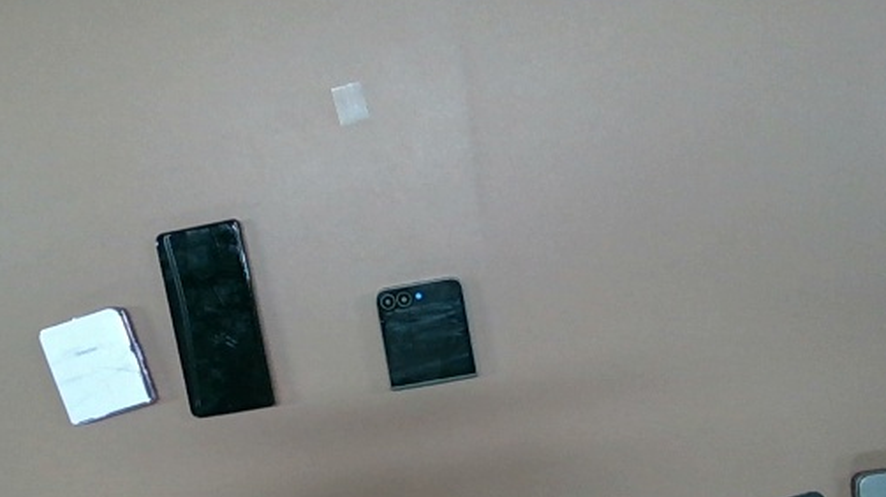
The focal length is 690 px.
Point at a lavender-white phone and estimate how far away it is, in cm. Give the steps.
Location: (95, 363)
Edges: (80, 317), (113, 412)
Span in the image = √((113 − 80)² + (412 − 317)²) = 101 px
Actual span ≈ 8.3 cm
Distance from the camera = focal length × actual span ÷ span in the image = 690 × 8.3 ÷ 101 = 56.7 cm
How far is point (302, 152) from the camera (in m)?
0.551
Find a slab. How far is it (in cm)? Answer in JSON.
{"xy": [215, 319], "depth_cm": 56.3}
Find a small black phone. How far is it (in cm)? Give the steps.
Location: (425, 337)
Edges: (417, 285), (434, 384)
Span in the image = √((434 − 417)² + (384 − 285)²) = 100 px
Actual span ≈ 8.3 cm
Distance from the camera = focal length × actual span ÷ span in the image = 690 × 8.3 ÷ 100 = 57.3 cm
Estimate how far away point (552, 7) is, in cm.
52.9
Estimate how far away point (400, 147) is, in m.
0.547
